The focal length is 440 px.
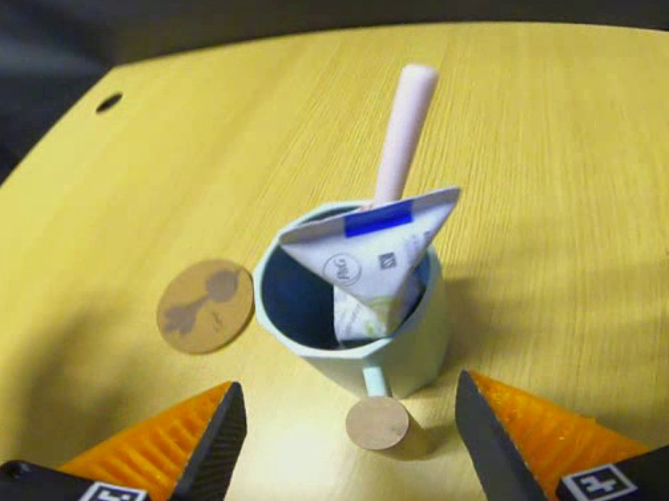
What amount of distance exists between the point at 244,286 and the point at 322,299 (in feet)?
0.332

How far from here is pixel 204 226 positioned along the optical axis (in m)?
0.343

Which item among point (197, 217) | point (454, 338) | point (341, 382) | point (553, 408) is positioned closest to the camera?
point (553, 408)

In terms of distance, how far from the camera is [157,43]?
553 mm

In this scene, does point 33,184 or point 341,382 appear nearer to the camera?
point 341,382

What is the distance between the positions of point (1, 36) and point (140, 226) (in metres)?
0.638

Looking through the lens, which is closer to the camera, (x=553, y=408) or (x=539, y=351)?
(x=553, y=408)

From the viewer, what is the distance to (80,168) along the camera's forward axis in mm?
487

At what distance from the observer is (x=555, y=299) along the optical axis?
21.8cm

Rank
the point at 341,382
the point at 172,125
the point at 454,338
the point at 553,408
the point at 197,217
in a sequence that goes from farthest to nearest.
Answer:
the point at 172,125, the point at 197,217, the point at 454,338, the point at 341,382, the point at 553,408

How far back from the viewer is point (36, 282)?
37.6 centimetres

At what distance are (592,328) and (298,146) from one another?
0.935 ft

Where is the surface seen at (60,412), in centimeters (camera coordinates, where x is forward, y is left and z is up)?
(27.2, 22.0, -15.6)

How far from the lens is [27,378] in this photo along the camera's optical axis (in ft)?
0.994

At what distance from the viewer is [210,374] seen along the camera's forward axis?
0.260 m

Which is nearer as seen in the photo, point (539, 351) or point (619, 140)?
point (539, 351)

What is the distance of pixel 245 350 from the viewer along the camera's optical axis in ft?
0.863

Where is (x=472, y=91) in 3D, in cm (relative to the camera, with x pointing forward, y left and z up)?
(34.5, -12.5, 16.0)

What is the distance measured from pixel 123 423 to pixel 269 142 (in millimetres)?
299

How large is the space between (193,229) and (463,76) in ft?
0.963

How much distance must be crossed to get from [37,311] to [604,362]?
1.526 ft

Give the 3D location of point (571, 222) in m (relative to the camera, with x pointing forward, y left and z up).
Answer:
(0.241, -0.150, 0.017)

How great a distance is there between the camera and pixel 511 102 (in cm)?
32.0
